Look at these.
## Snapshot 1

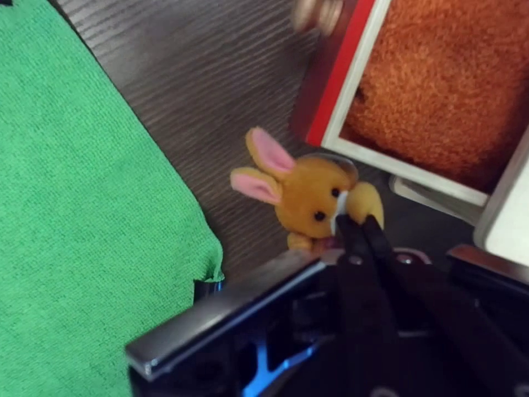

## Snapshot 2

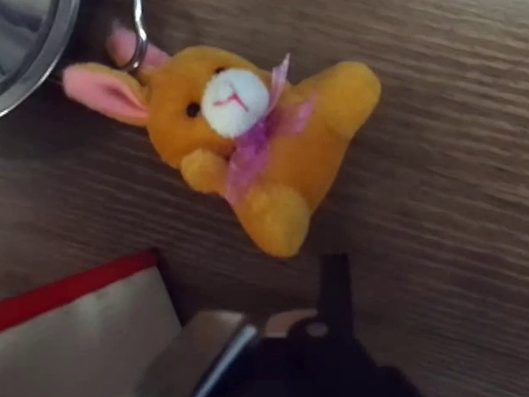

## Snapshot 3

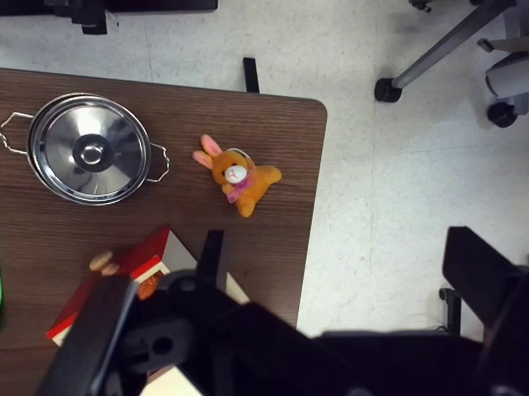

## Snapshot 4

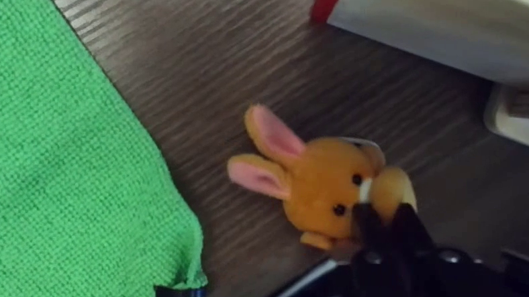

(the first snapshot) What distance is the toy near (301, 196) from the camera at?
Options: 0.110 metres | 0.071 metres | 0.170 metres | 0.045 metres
0.170 metres
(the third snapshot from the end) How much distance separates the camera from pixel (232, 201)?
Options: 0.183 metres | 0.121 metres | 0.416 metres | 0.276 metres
0.183 metres
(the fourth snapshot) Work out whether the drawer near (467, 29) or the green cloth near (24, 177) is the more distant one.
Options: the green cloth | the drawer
the green cloth
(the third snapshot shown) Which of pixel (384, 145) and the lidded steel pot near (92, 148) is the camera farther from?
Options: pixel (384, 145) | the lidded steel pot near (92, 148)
pixel (384, 145)
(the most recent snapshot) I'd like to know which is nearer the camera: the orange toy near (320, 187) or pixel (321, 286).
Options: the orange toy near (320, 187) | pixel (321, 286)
pixel (321, 286)
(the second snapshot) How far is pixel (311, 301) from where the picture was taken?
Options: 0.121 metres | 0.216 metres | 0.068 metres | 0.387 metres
0.216 metres
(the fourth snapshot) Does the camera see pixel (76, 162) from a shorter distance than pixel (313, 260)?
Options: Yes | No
No
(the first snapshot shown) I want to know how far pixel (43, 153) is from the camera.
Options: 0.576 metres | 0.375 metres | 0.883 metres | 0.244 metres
0.244 metres
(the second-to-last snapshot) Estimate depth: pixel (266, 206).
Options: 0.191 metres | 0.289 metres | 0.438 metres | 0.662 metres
0.438 metres
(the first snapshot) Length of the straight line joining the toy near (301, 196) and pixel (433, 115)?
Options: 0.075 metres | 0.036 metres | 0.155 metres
0.075 metres
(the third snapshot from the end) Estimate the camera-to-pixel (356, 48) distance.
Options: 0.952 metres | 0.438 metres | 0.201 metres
0.201 metres
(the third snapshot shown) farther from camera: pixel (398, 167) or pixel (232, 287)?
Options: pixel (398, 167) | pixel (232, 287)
pixel (398, 167)
